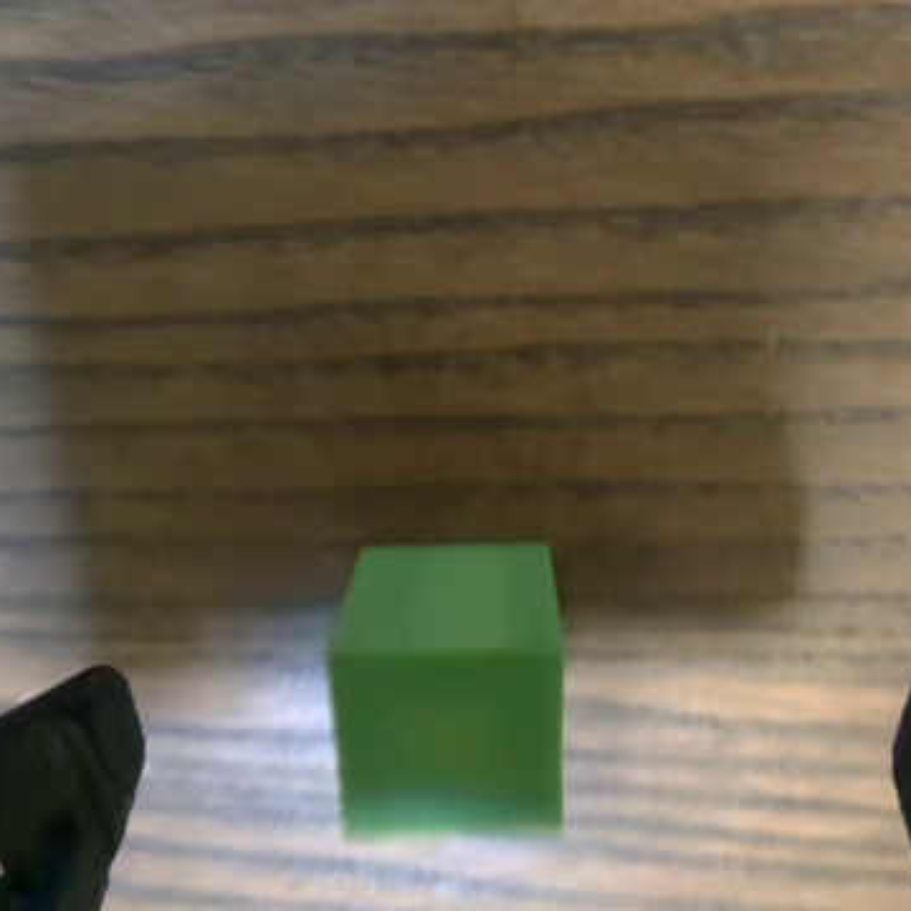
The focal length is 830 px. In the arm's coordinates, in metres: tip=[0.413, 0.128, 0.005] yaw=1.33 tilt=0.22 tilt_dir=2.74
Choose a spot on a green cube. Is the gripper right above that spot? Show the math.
Green cube: at (444, 684)
Going straight down, the gripper lands at: (514, 718)
Gap right in the image ≈ -0.008 m
Gap up in the image ≈ 0.007 m
Image right, in the arm's axes = (cos(yaw), sin(yaw)) = (cos(1.33), sin(1.33)) = (0.238, 0.971)
Image up, in the arm's axes = (-sin(yaw), cos(yaw)) = (-0.971, 0.238)
Move = gap right × image right + gap up × image up = -0.008 × (0.238, 0.971) + 0.007 × (-0.971, 0.238) = (-0.009, -0.006) m
Target = tip + move = (0.413, 0.128) + (-0.009, -0.006) = (0.404, 0.122) m
Distance to move = √((-0.009)² + (-0.006)²) = 0.011 m
Lined up (within 0.02 m)? 0.011 < 0.02, so yes
